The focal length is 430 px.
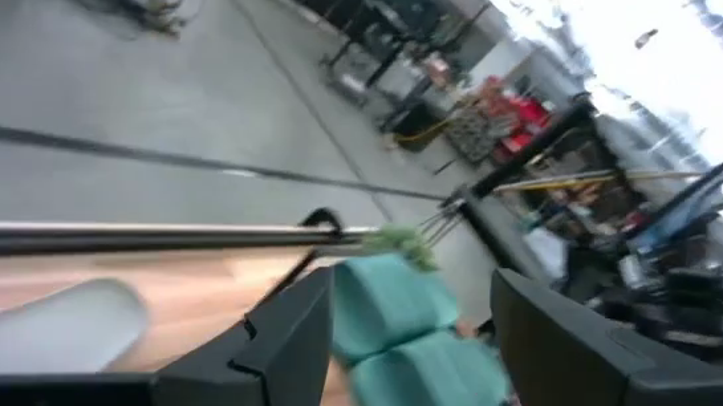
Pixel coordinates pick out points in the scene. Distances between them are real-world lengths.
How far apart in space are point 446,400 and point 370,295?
10.9cm

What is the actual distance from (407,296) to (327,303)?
0.32 m

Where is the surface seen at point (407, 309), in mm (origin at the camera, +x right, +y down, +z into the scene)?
(43, 98, 393)

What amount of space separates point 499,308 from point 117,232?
19.08 inches

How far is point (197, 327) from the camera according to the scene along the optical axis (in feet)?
1.56

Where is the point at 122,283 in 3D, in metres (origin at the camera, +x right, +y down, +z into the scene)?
(-0.250, 0.084, 0.455)

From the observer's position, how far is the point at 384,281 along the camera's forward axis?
407 millimetres

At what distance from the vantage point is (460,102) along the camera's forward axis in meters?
3.85

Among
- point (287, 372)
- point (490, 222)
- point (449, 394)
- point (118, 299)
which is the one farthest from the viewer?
point (490, 222)

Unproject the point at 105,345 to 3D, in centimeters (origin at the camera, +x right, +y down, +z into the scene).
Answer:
(-23.6, 13.2, 39.9)

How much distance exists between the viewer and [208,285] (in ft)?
1.73

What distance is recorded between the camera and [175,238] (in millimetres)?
532

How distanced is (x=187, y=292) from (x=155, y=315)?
50 millimetres

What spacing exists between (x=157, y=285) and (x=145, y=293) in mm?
17

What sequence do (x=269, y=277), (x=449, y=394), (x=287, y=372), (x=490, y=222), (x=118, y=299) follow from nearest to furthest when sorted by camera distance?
(x=287, y=372) → (x=449, y=394) → (x=118, y=299) → (x=269, y=277) → (x=490, y=222)

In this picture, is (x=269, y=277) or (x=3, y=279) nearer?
(x=3, y=279)

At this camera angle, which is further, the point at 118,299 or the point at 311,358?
the point at 118,299

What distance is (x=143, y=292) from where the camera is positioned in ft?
1.53

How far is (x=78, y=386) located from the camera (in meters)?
0.04

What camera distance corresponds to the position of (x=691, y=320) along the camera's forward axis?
45.8cm

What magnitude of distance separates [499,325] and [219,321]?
461 millimetres

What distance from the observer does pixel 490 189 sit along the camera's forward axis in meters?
1.20

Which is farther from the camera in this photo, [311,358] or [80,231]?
[80,231]
